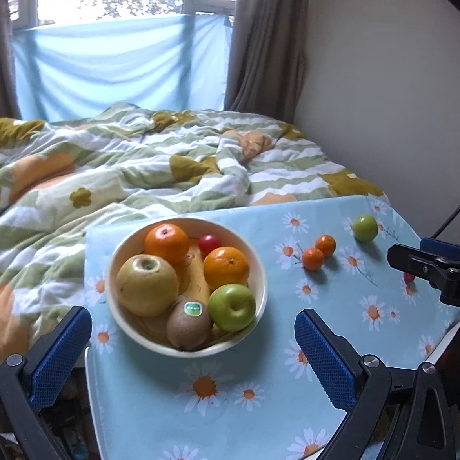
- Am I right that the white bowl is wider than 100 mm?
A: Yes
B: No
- A
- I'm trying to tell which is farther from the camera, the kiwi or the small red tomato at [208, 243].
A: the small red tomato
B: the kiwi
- A
